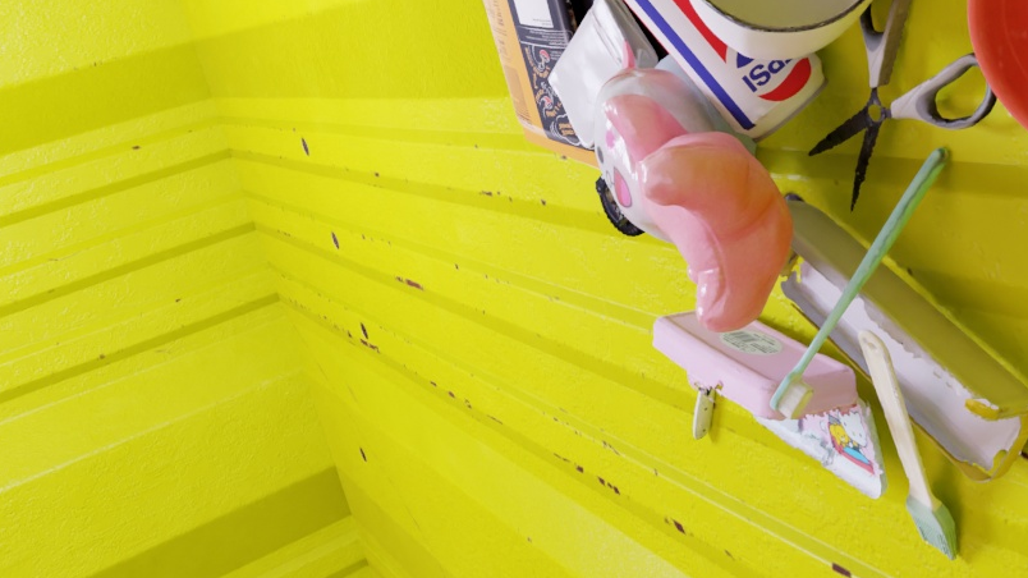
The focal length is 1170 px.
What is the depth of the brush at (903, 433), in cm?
73.9
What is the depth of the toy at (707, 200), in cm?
74.3
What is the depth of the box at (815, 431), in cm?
84.4
